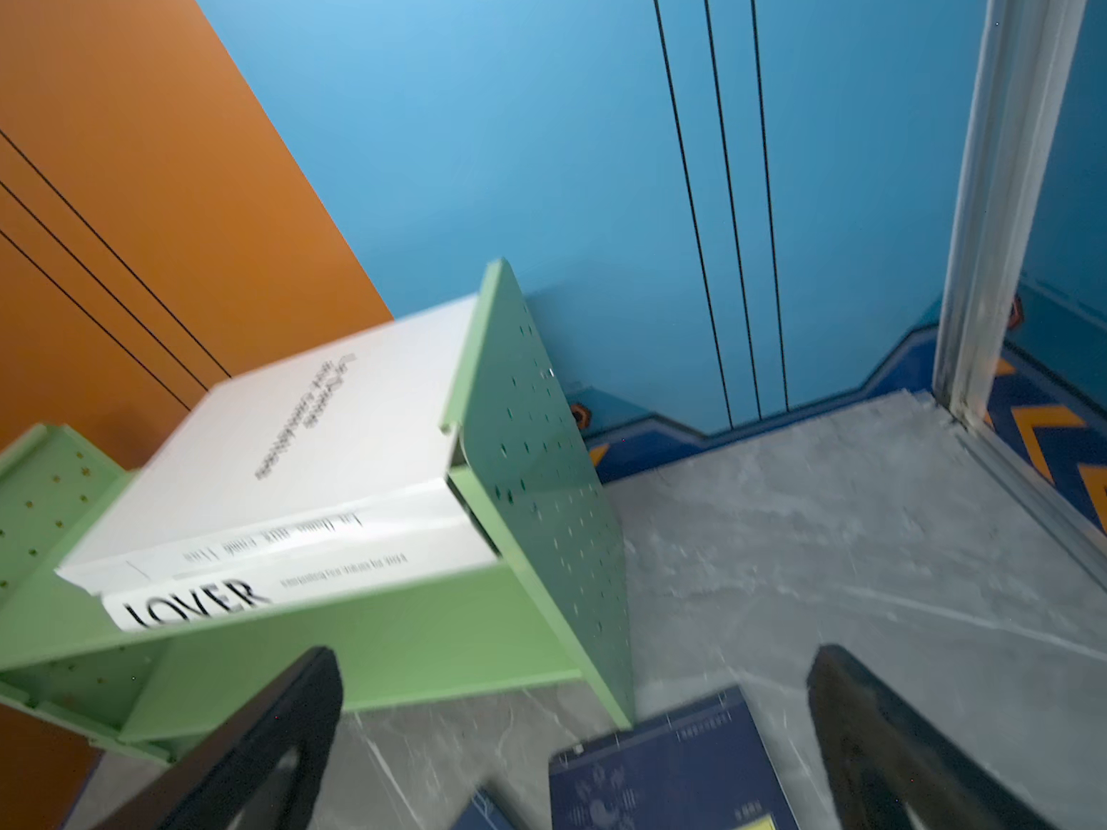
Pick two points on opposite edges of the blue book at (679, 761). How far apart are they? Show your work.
Actual size: about 18.8 cm
Edges: (550, 761), (770, 761)
Size in pixels = 770 - 550 = 220 px
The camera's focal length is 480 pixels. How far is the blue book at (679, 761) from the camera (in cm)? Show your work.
Depth = focal length * actual size / size in pixels = 480 * 18.8 / 220 = 41.0 cm
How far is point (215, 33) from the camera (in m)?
0.36
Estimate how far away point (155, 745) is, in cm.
49.9
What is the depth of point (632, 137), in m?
0.42
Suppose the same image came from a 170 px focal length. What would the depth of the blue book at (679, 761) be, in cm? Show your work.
Depth = focal length * actual size / size in pixels = 170 * 18.8 / 220 = 14.5 cm
